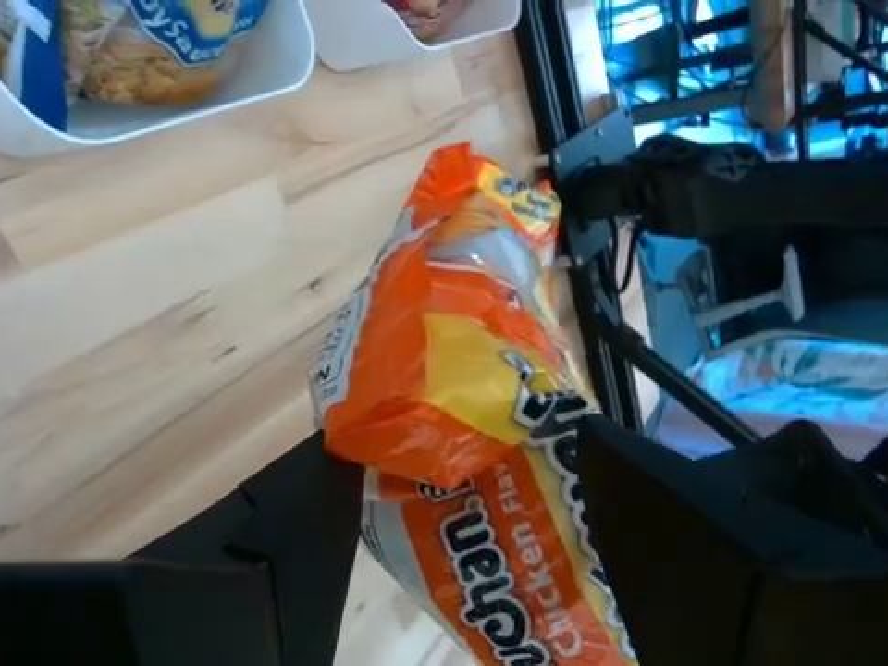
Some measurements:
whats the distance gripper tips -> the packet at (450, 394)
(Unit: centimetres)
2.1
